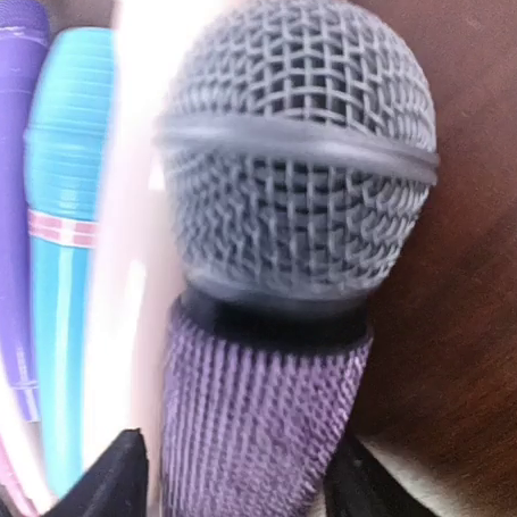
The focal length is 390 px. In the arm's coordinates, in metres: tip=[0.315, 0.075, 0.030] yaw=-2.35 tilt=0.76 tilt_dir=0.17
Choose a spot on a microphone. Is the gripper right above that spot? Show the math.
Microphone: at (11, 48)
Going straight down, the gripper lands at: (234, 448)
Error right in the picture ≈ -0.127 m
Error up in the picture ≈ 0.156 m
Picture right, in the arm's axes = (cos(yaw), sin(yaw)) = (cos(-2.35), sin(-2.35)) = (-0.703, -0.711)
Picture up, in the arm's axes = (-sin(yaw), cos(yaw)) = (0.711, -0.703)
Move = error right × picture right + error up × picture up = -0.127 × (-0.703, -0.711) + 0.156 × (0.711, -0.703) = (0.200, -0.019) m
New position = tip + move = (0.315, 0.075) + (0.200, -0.019) = (0.515, 0.056) m
Length of the move = √(0.200² + (-0.019)²) = 0.201 m
Lined up (within 0.02 m)? 0.201 ≥ 0.02, so no
